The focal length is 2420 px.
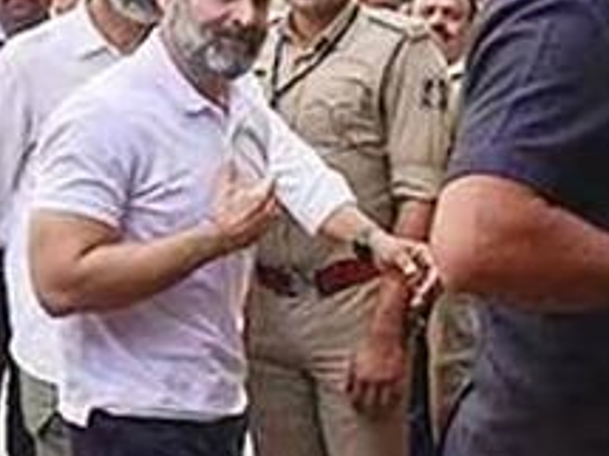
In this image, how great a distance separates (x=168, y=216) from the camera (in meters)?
4.47

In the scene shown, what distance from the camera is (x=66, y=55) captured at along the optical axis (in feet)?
18.3

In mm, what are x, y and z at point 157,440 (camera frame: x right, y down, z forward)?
(-267, 385, 4389)

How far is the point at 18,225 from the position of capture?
5457 mm

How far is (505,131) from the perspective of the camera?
10.5 feet

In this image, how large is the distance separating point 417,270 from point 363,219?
0.34 meters

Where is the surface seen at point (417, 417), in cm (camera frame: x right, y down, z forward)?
(36, 61, 781)

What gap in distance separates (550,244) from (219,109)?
1.55 meters

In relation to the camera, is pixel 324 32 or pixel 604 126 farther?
pixel 324 32

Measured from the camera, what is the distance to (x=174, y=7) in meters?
4.61

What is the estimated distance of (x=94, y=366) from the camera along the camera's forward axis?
174 inches

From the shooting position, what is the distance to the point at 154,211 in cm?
446

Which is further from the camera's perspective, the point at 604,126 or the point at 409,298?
the point at 409,298

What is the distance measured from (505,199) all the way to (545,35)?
230 mm

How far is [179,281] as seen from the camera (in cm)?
437

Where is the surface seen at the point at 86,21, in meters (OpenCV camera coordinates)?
(-0.51, -0.49, 5.69)

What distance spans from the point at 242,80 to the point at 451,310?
1651mm

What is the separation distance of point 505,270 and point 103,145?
1.42m

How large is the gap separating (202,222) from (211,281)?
0.42ft

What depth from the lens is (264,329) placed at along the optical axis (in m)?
5.64

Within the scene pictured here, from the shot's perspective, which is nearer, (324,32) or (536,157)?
(536,157)
